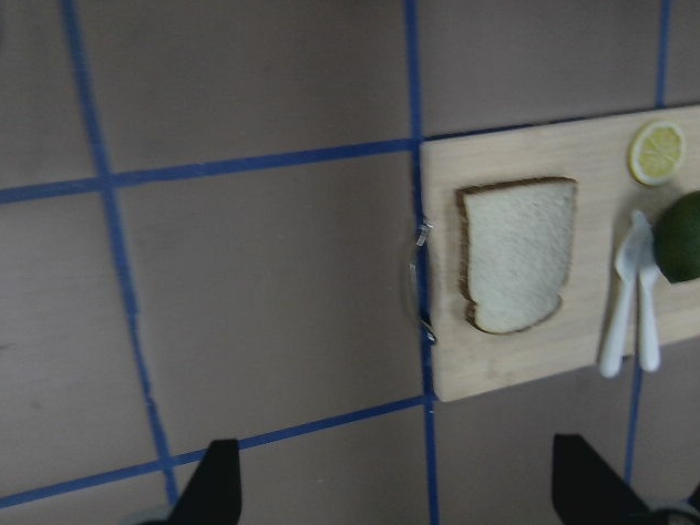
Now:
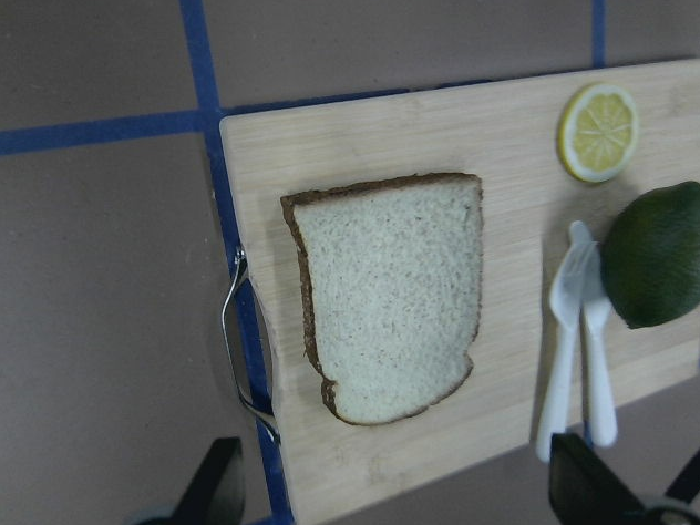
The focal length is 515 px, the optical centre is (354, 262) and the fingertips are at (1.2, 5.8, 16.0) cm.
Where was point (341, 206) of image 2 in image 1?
[491, 196]
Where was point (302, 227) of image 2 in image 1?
[468, 208]
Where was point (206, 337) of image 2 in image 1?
[398, 274]
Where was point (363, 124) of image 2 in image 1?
[506, 147]
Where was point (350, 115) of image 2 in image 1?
[498, 141]
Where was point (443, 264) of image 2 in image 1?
[548, 234]
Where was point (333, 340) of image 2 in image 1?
[478, 277]
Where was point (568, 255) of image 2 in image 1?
[631, 233]
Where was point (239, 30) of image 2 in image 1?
[436, 90]
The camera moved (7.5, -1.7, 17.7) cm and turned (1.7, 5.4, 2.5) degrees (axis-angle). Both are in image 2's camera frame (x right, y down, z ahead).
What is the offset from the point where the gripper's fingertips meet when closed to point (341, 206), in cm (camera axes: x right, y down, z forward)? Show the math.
In image 1: (491, 196)
Lens distortion: small
With the camera's turn undone = (491, 196) rotated by (-1.7, -5.4, -2.5) degrees = (437, 208)
Parallax in x = 437 - 341 = 96 px
Pixels from centre = 437 - 354 = 83 px
Depth = (focal length * move right - pixels from centre * move ahead) / parallax = (515 * 7.5 - 83 * 17.7) / 96 = (3862.5 - 1469.1) / 96 = 2393.4 / 96 = 24.9 cm
Right of the camera = (x - centre x) * depth / focal length = (341 - 354) * 24.9 / 515 = -0.6 cm
Down from the camera = (y - centre y) * depth / focal length = (206 - 262) * 24.9 / 515 = -2.7 cm
From the fingertips = (right, down, depth) - fingertips = (-0.6, -2.7, 24.9) - (1.2, 5.8, 16.0) = (-1.8, -8.5, 8.9) cm
Would the fingertips close on that exact spot? no
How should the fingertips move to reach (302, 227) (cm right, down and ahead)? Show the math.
In image 1: (468, 208)
Lens distortion: small
With the camera's turn undone = (468, 208) rotated by (-1.7, -5.4, -2.5) degrees = (416, 220)
Parallax in x = 416 - 302 = 114 px
Pixels from centre = 416 - 354 = 62 px
Depth = (focal length * move right - pixels from centre * move ahead) / parallax = (515 * 7.5 - 62 * 17.7) / 114 = (3862.5 - 1097.4) / 114 = 2765.1 / 114 = 24.3 cm
Right of the camera = (x - centre x) * depth / focal length = (302 - 354) * 24.3 / 515 = -2.5 cm
Down from the camera = (y - centre y) * depth / focal length = (227 - 262) * 24.3 / 515 = -1.7 cm
From the fingertips = (right, down, depth) - fingertips = (-2.5, -1.7, 24.3) - (1.2, 5.8, 16.0) = (-3.7, -7.5, 8.3) cm
Would the fingertips close on that exact spot? no
